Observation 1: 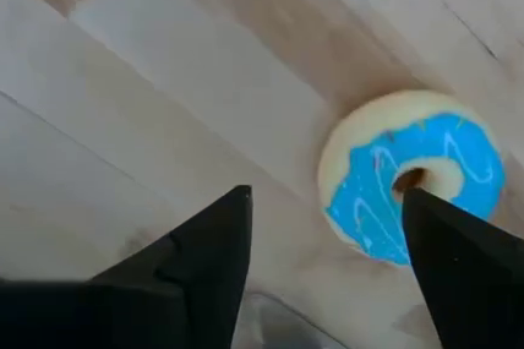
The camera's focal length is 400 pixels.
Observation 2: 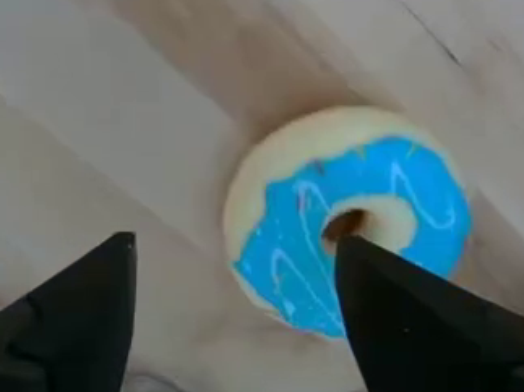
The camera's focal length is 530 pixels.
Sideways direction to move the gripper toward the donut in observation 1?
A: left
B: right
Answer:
B
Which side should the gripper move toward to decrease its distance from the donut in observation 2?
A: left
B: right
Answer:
B
